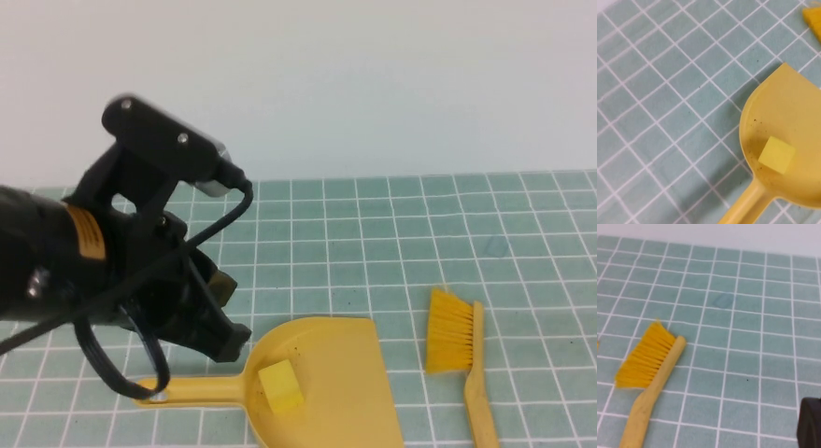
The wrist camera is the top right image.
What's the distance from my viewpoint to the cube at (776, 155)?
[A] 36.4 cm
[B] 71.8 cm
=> [A] 36.4 cm
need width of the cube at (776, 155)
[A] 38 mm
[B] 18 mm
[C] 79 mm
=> [A] 38 mm
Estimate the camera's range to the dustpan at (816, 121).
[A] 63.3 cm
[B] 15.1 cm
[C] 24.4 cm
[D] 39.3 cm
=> [D] 39.3 cm
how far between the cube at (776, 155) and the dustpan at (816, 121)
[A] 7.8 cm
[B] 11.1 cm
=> [A] 7.8 cm
